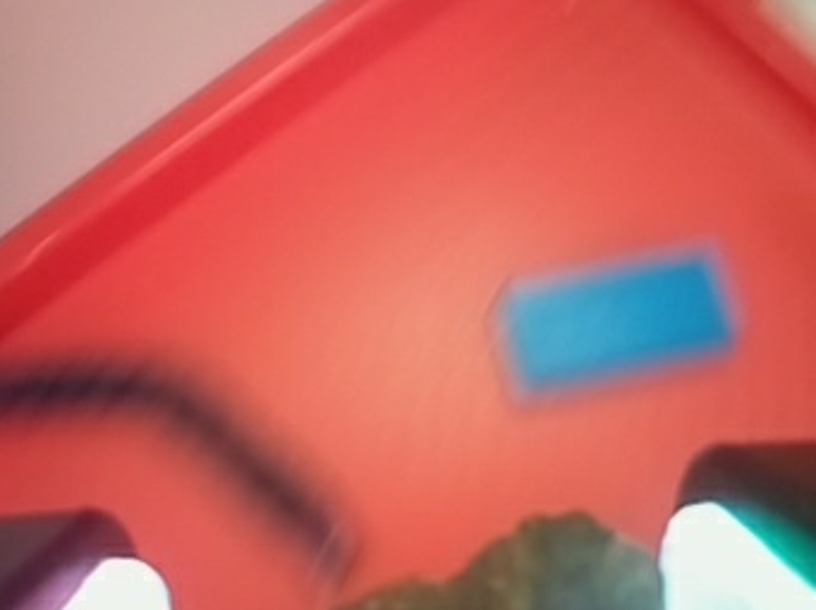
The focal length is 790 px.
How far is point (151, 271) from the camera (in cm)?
25.5
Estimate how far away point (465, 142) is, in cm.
26.0
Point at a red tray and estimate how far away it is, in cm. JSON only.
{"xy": [553, 92], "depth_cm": 26.2}
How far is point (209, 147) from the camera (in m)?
0.252
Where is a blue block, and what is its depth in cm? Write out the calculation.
Location: (611, 321)
Endpoints: (505, 342), (723, 297)
Size in the image = sqrt((723 - 505)^2 + (342 - 297)^2) = 223 px
Real size: about 6.7 cm
Distance = focal length * real size / size in the image = 790 * 6.7 / 223 = 23.7 cm
